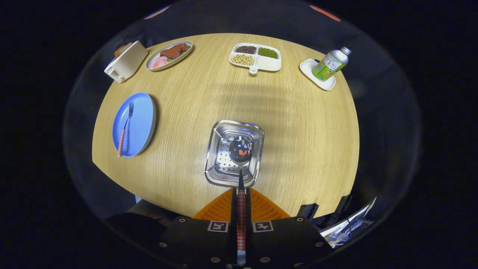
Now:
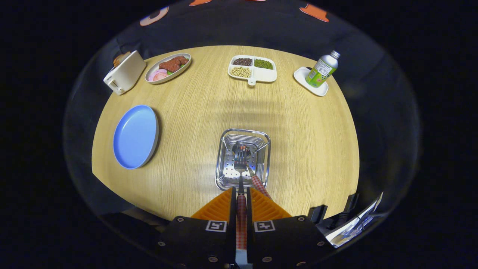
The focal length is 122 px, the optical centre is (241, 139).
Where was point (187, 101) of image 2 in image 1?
[186, 88]
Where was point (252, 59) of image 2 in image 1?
[256, 48]
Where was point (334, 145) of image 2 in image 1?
[334, 143]
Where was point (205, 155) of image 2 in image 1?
[200, 143]
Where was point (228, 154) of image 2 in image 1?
[222, 143]
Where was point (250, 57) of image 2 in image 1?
[254, 45]
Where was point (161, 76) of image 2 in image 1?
[161, 63]
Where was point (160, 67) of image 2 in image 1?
[160, 54]
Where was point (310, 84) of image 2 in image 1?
[316, 77]
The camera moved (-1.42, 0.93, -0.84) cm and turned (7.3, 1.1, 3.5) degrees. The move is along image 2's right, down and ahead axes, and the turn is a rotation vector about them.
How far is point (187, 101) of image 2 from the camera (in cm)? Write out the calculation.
Match in image 1: (186, 88)
Lens distortion: too large to triangulate
Depth by eye ≈ 30.3 cm
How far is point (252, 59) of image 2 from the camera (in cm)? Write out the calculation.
Match in image 1: (256, 48)
Lens distortion: too large to triangulate
Depth by eye ≈ 34.6 cm
